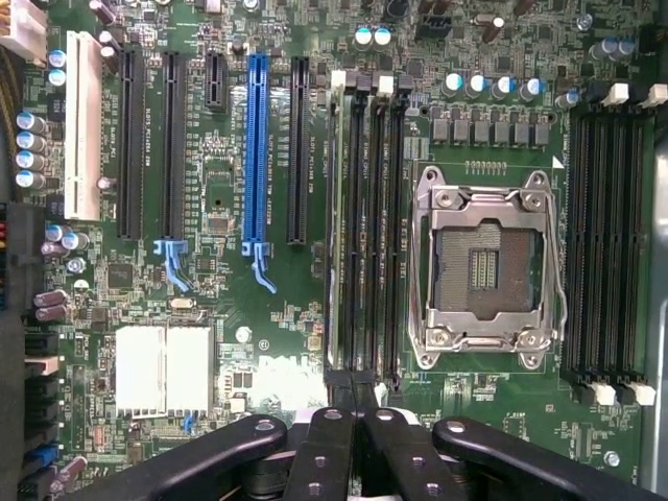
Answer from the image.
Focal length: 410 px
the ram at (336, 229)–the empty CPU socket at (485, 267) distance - 7.8 centimetres
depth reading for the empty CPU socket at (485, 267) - 20.9 centimetres
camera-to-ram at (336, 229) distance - 20.5 centimetres
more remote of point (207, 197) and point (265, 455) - Point (207, 197)
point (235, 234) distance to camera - 20.5 centimetres
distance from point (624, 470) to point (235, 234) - 24.1 centimetres
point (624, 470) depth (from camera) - 21.9 centimetres
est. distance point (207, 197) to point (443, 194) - 11.7 centimetres
